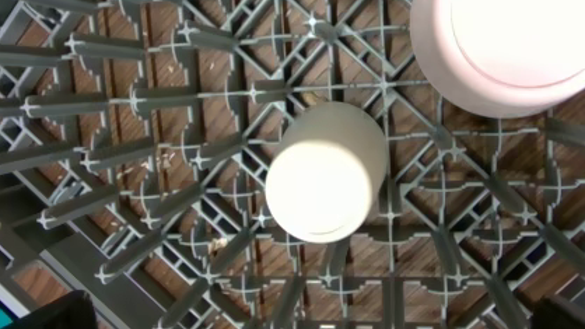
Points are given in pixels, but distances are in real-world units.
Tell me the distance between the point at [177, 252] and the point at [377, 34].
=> Approx. 23.2 cm.
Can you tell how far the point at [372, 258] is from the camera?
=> Approx. 35.4 cm.
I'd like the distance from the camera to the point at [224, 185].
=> Approx. 36.5 cm.
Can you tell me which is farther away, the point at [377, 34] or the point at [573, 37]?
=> The point at [377, 34].
